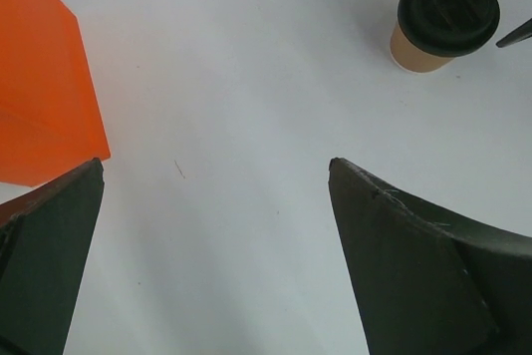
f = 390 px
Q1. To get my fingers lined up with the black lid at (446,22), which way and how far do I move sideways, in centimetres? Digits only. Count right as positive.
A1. 21.4

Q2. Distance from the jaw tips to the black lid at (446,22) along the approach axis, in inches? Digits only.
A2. 8.5

